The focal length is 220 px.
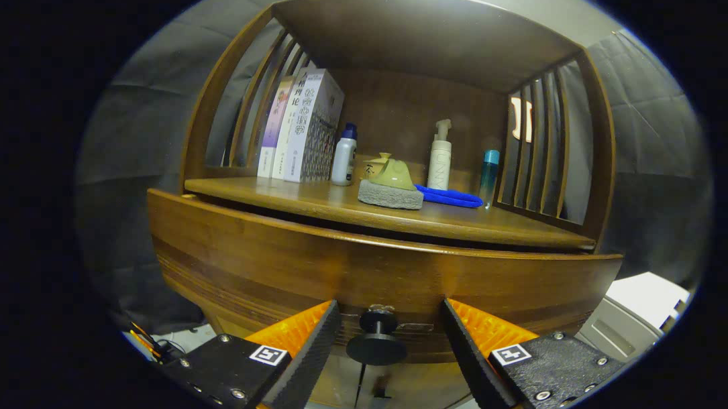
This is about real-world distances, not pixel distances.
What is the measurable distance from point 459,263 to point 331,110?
43.2 centimetres

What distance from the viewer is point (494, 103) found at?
45.8 centimetres

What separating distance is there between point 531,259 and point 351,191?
266 mm

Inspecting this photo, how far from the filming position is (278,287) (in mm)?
149

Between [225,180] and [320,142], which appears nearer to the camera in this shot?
[225,180]

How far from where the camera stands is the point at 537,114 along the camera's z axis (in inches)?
12.30

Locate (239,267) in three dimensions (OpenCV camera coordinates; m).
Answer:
(-0.102, 0.056, 0.151)

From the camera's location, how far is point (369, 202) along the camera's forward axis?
0.798 feet

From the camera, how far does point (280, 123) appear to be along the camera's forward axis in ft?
1.205

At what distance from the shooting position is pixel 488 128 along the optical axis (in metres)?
0.475

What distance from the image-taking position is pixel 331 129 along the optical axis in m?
0.464

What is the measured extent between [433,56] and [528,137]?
0.294 meters

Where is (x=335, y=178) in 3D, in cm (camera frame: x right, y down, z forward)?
(-5.6, -5.8, 41.9)

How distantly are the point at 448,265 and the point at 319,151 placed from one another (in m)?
0.373

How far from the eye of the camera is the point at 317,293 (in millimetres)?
146

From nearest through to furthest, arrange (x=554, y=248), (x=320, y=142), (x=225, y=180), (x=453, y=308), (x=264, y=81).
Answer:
(x=453, y=308) < (x=554, y=248) < (x=225, y=180) < (x=264, y=81) < (x=320, y=142)

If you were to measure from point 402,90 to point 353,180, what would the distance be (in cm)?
29.7

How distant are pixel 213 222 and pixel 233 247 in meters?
0.029

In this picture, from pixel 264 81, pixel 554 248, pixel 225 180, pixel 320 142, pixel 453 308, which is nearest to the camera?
pixel 453 308

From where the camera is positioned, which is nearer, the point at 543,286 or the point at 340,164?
the point at 543,286

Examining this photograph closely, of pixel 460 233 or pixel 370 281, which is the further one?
pixel 460 233

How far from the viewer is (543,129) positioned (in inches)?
11.73

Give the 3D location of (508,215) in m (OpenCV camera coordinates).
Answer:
(0.249, 0.021, 0.321)
